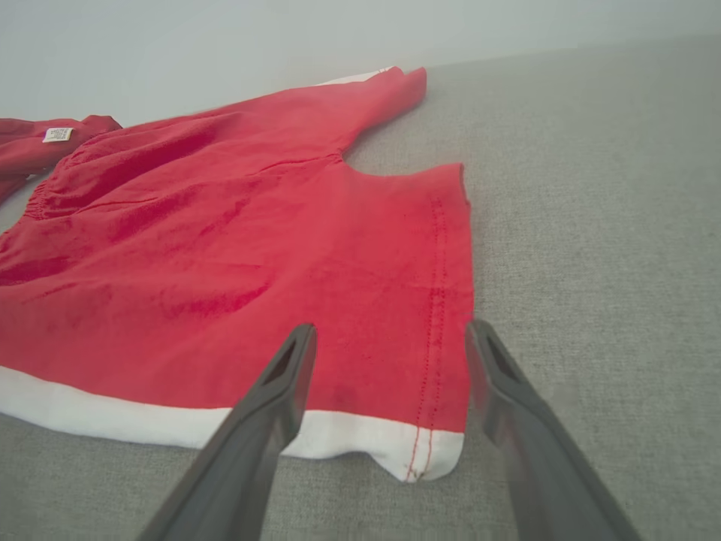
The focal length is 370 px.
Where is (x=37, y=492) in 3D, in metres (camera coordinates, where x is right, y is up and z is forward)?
(-0.147, -0.101, 0.164)

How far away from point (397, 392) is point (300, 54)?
2.086 feet

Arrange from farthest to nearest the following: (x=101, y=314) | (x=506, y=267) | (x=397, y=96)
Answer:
1. (x=397, y=96)
2. (x=101, y=314)
3. (x=506, y=267)

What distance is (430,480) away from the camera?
121 millimetres

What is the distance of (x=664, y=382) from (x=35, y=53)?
1.023m

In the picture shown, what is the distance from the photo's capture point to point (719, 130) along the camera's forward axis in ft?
0.674

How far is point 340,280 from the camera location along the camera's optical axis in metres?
0.177

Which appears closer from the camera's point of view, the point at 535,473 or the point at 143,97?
the point at 535,473

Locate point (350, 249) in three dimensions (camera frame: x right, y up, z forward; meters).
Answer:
(-0.005, 0.011, 0.187)

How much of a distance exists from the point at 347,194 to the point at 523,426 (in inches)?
6.58

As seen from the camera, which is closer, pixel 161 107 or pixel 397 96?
pixel 397 96

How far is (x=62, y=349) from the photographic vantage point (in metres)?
0.198

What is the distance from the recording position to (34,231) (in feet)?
0.793

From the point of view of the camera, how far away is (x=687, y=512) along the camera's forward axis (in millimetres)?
97

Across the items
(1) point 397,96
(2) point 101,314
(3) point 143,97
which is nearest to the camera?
(2) point 101,314

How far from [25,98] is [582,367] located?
3.527 ft

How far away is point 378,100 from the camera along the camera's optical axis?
0.295 metres

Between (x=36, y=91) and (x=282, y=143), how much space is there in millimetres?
808

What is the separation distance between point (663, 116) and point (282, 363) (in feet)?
0.921

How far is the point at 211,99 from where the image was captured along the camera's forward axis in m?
0.705

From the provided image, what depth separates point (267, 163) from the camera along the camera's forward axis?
0.264 m

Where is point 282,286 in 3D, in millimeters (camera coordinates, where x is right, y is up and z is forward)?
(-37, -8, 182)

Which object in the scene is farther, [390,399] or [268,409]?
[390,399]
